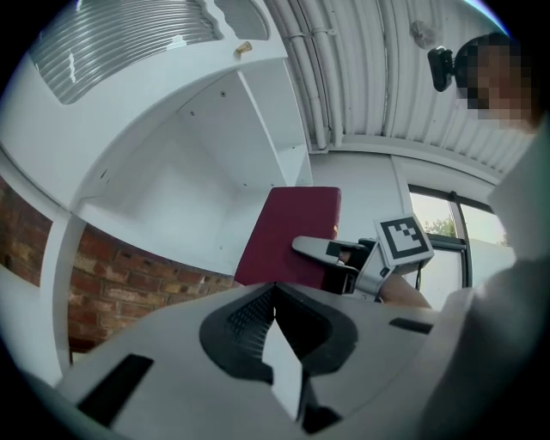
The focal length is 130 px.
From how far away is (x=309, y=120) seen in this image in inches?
44.61

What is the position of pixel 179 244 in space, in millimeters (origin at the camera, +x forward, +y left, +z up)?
(345, 295, -79)

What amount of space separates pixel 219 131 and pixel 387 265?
44.8 cm

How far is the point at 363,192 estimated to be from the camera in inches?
40.56

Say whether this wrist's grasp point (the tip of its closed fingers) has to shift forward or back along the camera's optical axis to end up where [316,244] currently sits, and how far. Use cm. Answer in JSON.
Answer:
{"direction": "forward", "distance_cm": 6.4}

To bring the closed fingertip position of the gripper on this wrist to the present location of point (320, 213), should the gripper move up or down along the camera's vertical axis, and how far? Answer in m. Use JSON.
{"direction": "up", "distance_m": 0.063}

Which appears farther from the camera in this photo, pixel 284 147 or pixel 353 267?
pixel 284 147

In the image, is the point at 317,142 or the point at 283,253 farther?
the point at 317,142

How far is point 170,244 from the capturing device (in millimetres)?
321

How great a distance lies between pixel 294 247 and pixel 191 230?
0.36 metres

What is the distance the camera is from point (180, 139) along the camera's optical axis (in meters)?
0.30

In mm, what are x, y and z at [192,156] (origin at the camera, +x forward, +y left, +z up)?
(346, 260, 197)

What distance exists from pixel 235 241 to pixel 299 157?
0.46m

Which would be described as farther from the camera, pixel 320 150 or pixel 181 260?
pixel 320 150

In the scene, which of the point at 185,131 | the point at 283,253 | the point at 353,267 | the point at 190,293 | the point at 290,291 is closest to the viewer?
the point at 290,291

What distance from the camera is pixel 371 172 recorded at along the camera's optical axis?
1098 millimetres

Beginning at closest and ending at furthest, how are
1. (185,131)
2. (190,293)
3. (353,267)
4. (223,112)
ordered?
(353,267) < (223,112) < (185,131) < (190,293)

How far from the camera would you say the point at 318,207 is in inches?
9.06

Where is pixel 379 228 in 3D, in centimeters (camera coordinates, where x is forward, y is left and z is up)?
(13.5, -13.0, -1.1)

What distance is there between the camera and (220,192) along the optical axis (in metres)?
0.47

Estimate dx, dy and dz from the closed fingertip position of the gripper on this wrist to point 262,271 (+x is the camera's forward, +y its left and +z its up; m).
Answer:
(0.106, 0.029, -0.037)

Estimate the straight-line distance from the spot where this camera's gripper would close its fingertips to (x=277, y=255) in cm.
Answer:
10.8

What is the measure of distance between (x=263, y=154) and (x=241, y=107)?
137 mm

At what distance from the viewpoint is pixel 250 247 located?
0.25 metres

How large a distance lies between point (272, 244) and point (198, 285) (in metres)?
0.49

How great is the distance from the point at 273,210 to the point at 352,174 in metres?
1.26

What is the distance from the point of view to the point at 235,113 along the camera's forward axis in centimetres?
24.7
